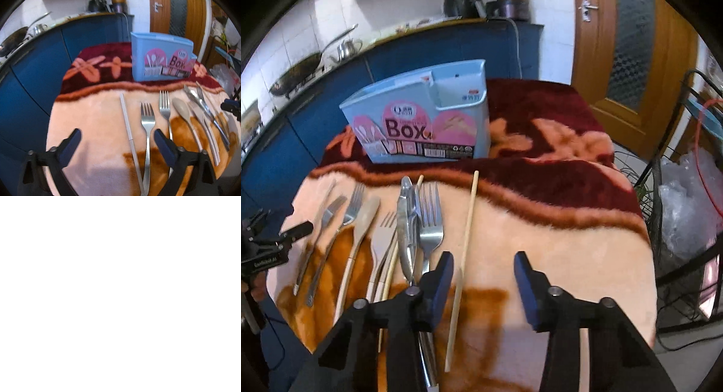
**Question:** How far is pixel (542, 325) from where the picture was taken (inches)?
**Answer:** 2.5 in

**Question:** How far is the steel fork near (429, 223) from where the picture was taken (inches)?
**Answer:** 6.6 in

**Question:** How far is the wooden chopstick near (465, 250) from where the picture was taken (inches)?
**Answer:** 6.0 in

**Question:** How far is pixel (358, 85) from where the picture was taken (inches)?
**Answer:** 19.0 in

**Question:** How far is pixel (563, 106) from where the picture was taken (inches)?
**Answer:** 11.0 in

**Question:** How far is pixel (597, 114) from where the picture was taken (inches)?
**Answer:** 40.4 in

